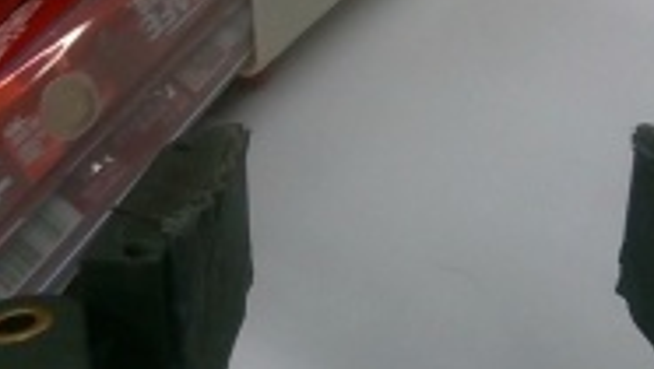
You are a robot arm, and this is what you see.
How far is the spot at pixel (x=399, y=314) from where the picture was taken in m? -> 0.189 m
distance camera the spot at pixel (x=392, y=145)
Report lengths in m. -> 0.228 m
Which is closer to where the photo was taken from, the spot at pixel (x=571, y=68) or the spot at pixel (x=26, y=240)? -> the spot at pixel (x=26, y=240)
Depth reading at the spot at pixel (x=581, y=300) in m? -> 0.191 m
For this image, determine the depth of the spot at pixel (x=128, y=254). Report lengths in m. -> 0.073 m
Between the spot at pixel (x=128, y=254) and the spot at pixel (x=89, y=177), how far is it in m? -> 0.115 m
